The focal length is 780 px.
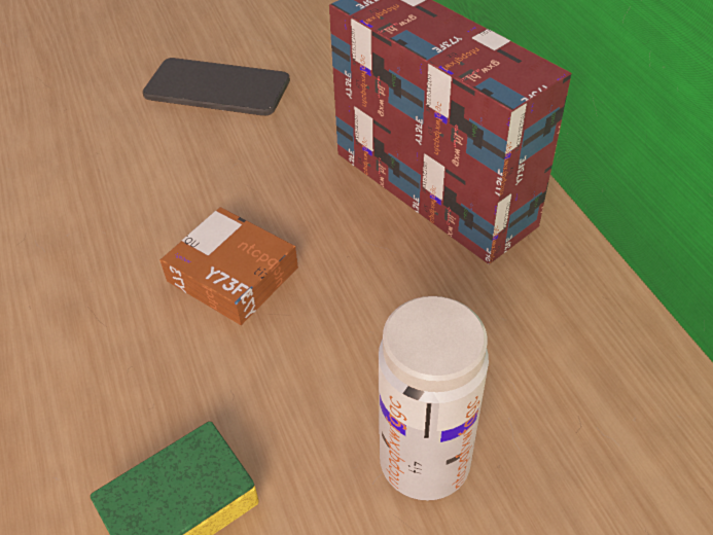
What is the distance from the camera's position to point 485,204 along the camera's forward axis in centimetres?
60.9

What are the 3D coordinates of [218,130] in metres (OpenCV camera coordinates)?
(-0.138, -0.138, 0.777)

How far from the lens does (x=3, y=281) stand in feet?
2.144

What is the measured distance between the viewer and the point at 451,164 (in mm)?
615

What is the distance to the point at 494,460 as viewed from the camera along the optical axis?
535mm

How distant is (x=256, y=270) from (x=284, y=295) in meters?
0.035

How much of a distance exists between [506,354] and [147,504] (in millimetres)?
278

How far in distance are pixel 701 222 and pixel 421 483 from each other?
58.0 centimetres

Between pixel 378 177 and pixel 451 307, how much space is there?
29.6cm

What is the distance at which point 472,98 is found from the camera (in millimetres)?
553

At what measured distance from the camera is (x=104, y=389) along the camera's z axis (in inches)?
22.85

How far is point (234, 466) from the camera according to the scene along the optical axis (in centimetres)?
50.3

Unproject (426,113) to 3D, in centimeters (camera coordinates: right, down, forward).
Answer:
(5.4, -12.0, 60.5)

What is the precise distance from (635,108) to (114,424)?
72.0 cm

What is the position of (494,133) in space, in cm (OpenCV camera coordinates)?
(9.8, -9.6, 55.6)

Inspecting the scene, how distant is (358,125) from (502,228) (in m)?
0.163

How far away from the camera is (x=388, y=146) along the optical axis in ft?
2.203

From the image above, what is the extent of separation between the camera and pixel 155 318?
0.623 meters
